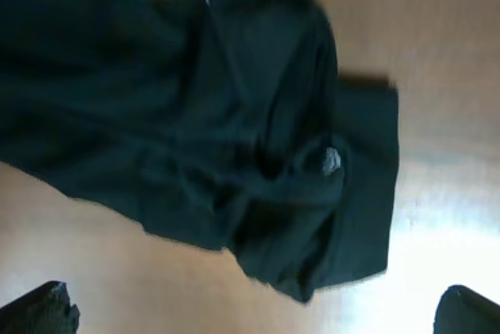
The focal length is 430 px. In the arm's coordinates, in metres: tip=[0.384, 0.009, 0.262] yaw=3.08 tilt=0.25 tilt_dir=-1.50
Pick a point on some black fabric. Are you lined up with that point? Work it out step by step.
Black fabric: pixel (168, 104)
Spot straight below the gripper: (266, 135)
Gap right in the picture ≈ -0.080 m
Gap up in the picture ≈ 0.024 m
Picture right, in the arm's axes = (cos(yaw), sin(yaw)) = (cos(3.08), sin(3.08)) = (-0.998, 0.062)
Picture up, in the arm's axes = (-sin(yaw), cos(yaw)) = (-0.062, -0.998)
Move = gap right × picture right + gap up × picture up = -0.080 × (-0.998, 0.062) + 0.024 × (-0.062, -0.998) = (0.078, -0.029) m
New position = tip + move = (0.384, 0.009) + (0.078, -0.029) = (0.462, -0.020) m
Length of the move = √(0.078² + (-0.029)²) = 0.083 m
Lined up (within 0.02 m)? 0.083 ≥ 0.02, so no
